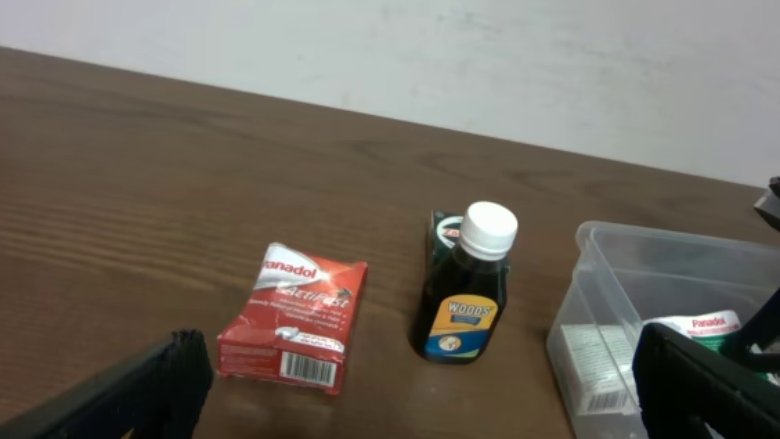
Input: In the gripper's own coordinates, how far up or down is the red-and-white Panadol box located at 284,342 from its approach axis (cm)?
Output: 11 cm down
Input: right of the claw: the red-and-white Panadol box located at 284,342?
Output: Nope
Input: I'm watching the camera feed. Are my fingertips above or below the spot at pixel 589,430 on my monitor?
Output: Above
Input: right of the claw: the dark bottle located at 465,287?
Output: Yep
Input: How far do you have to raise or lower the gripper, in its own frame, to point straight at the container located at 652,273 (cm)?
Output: 12 cm down
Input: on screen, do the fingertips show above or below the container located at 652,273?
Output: Below
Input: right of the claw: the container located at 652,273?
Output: Yep
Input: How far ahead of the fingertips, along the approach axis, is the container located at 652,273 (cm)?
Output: 18 cm
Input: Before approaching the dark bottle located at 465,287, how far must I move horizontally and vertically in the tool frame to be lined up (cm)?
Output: 3 cm right, then 9 cm down
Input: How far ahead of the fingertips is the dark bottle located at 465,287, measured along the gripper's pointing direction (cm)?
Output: 14 cm
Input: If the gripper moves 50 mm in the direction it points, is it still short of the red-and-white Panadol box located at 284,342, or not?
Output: Yep
